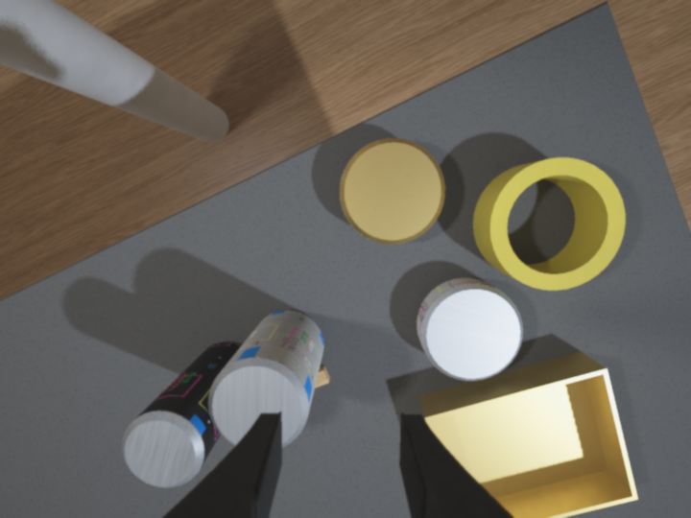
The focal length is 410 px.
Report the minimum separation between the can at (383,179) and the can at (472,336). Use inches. 2
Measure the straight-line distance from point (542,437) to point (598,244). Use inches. 8
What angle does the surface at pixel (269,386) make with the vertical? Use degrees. 90
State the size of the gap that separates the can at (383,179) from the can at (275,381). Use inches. 4
